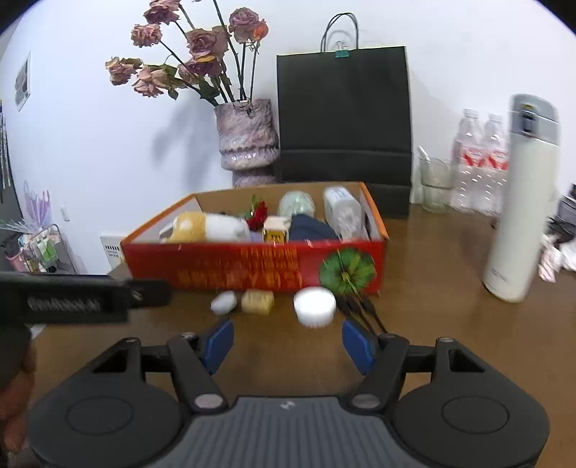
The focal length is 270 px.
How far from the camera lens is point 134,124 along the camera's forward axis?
0.68m

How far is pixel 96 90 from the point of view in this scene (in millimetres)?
648

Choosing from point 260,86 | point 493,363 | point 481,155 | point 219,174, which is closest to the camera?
point 493,363

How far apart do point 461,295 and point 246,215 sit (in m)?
0.36

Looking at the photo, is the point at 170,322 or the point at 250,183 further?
the point at 250,183

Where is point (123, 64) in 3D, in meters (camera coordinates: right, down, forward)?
(-0.358, -0.422, 0.379)

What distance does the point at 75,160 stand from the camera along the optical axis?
0.85 m

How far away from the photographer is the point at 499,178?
40.1 cm

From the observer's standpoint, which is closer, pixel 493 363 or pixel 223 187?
pixel 493 363

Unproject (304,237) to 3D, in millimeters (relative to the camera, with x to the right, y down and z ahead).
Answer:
(18, -26, 315)

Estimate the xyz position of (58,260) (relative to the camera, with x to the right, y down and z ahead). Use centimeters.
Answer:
(-156.8, 0.9, 132.4)

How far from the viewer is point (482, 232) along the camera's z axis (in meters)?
0.39

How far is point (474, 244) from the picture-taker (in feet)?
1.16

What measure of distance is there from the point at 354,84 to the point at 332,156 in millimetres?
143

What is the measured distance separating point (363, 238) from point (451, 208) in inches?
10.66

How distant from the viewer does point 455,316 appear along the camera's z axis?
230 mm

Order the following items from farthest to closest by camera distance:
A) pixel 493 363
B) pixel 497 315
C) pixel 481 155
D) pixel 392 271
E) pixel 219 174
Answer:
pixel 219 174 → pixel 481 155 → pixel 392 271 → pixel 497 315 → pixel 493 363

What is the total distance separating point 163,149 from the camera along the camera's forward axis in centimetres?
69.1

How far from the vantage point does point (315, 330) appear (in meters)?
0.24

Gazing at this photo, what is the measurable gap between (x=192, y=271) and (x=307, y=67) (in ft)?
1.32

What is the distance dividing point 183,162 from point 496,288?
30.44 inches

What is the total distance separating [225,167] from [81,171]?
87.2 centimetres

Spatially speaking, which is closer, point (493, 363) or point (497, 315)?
point (493, 363)
